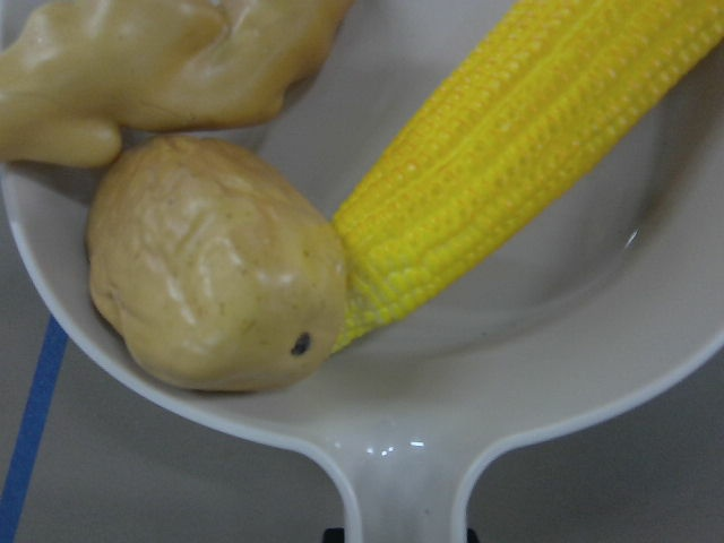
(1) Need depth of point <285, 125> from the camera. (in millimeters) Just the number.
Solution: 191
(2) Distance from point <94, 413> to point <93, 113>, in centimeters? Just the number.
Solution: 13
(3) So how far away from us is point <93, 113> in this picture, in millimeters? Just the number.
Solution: 133
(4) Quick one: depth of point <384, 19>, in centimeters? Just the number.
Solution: 19
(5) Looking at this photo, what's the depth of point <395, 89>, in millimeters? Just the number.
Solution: 192
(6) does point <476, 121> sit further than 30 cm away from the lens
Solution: no
